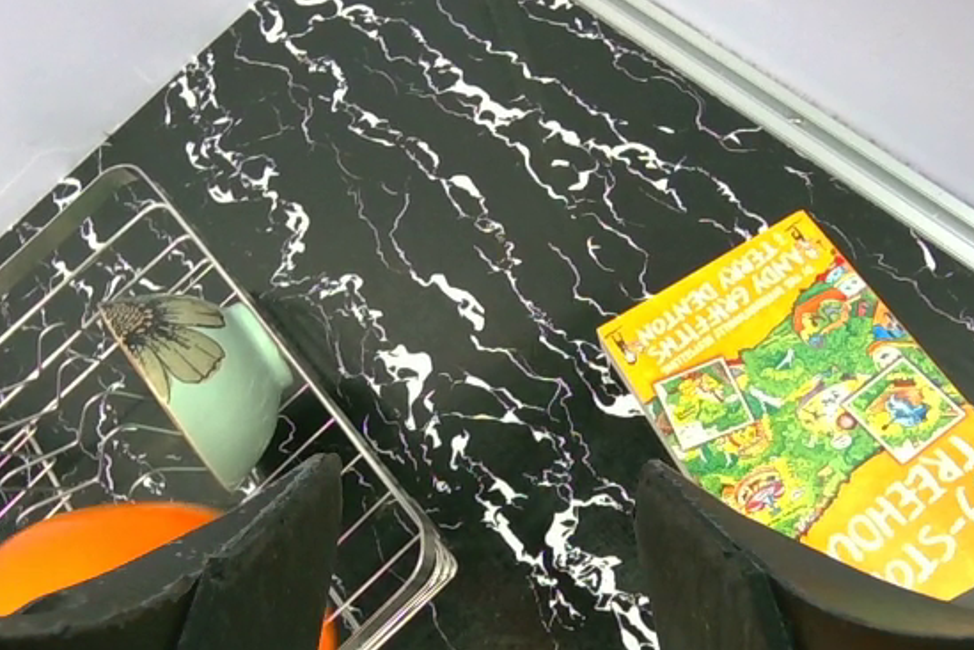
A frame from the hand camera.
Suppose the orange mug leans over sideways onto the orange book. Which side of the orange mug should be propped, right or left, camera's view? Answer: right
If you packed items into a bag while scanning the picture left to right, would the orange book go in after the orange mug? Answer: yes
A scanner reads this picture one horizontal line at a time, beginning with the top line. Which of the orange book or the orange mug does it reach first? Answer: the orange book
